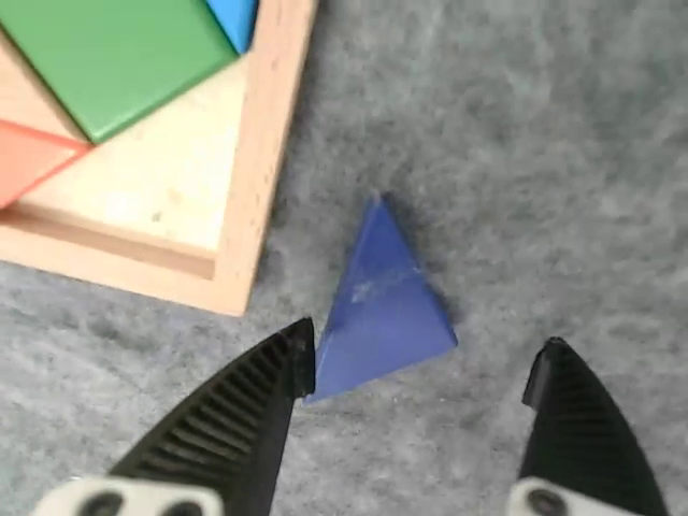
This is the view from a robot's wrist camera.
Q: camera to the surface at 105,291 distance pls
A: approx. 138mm
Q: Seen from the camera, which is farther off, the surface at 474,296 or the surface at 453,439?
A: the surface at 453,439
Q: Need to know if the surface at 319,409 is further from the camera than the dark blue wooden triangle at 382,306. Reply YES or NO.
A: YES
